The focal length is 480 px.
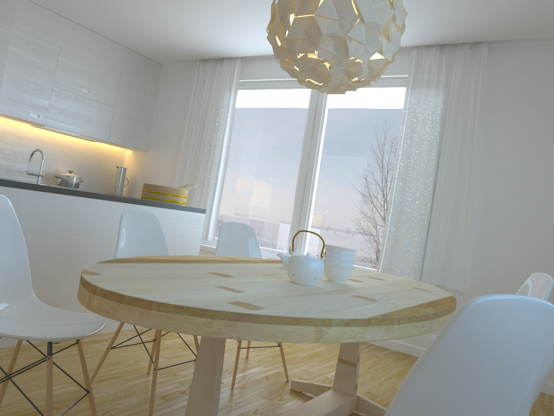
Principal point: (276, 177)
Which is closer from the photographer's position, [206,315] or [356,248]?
[206,315]

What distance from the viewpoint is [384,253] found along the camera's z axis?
4206mm

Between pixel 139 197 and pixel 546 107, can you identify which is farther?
pixel 139 197

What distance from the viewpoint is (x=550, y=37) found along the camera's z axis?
378 cm

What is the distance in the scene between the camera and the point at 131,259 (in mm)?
1854

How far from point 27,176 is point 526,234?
4.93 meters

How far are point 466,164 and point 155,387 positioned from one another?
9.87 ft

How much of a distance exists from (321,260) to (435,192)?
248cm

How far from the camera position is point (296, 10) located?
2041 millimetres

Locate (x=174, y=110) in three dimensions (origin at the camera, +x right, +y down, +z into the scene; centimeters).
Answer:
(-128, -84, 597)

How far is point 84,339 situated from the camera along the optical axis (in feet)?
10.2

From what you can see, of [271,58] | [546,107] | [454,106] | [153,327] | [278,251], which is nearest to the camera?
[153,327]

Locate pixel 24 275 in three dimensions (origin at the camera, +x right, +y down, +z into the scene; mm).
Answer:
(-1014, 391, 1919)

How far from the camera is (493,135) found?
399 centimetres

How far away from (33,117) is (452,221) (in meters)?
4.13

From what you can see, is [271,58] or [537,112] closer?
[537,112]

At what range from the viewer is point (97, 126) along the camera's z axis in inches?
216

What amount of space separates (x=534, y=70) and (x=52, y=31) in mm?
4571

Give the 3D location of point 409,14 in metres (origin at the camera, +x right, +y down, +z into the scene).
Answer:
(1.04, -1.28, 3.77)

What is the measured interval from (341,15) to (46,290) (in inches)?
93.3

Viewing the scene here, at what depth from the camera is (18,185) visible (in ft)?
8.98

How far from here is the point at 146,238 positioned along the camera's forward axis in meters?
2.64

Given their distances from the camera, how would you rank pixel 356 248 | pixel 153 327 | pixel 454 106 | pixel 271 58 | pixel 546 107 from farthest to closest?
pixel 271 58 → pixel 356 248 → pixel 454 106 → pixel 546 107 → pixel 153 327
